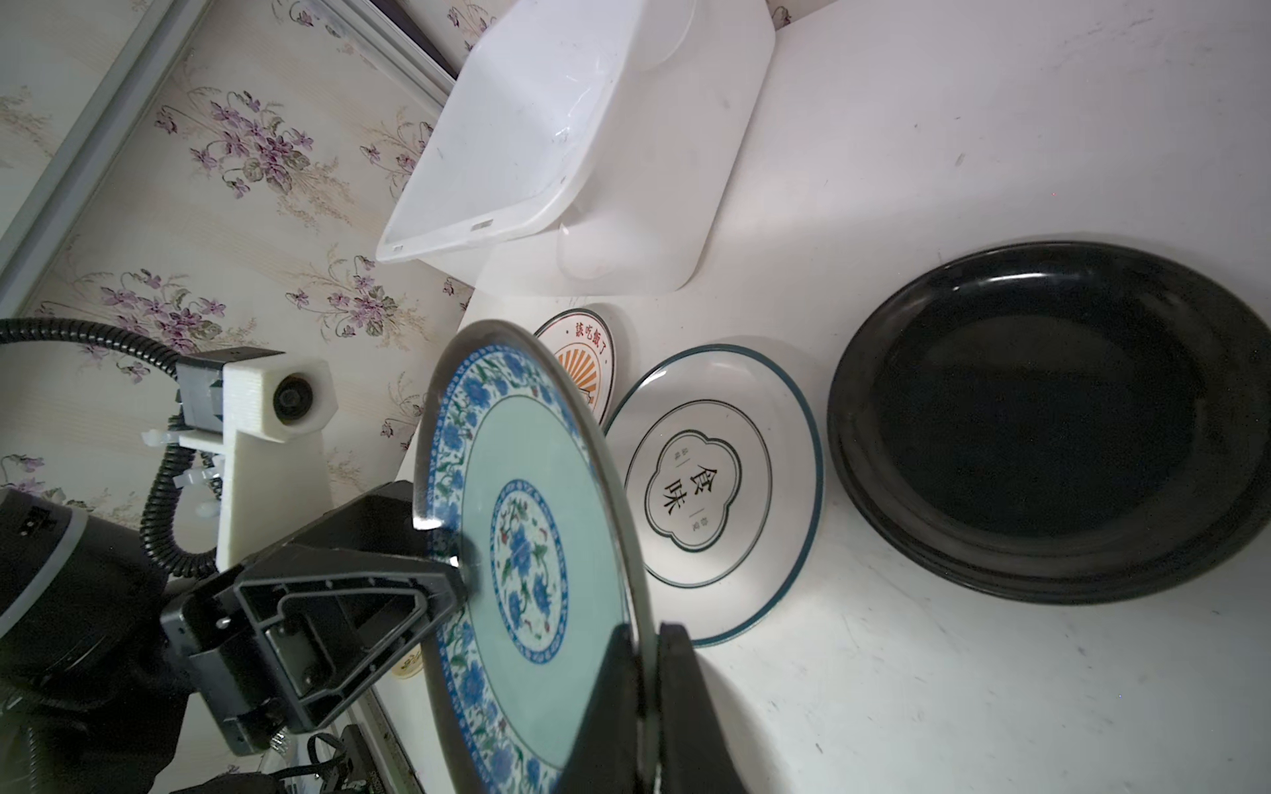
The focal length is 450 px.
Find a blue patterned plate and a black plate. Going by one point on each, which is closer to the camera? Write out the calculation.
Blue patterned plate: pixel (523, 550), depth ≈ 14.9 cm
Black plate: pixel (1044, 425), depth ≈ 19.1 cm
Compare the depths: 14.9 < 19.1
Closer to the camera: blue patterned plate
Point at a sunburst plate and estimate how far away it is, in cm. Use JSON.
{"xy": [578, 358], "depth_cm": 43.0}
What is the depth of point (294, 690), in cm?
16.4
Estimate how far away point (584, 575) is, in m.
0.121
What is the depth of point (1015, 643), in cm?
17.8
